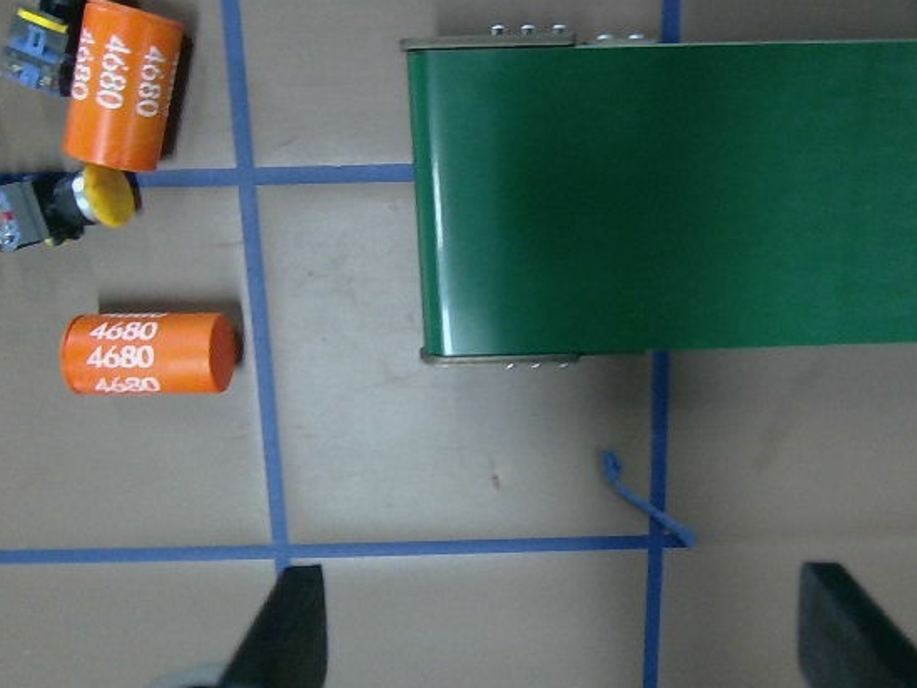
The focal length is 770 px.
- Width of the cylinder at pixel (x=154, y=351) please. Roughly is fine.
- approx. 4 cm
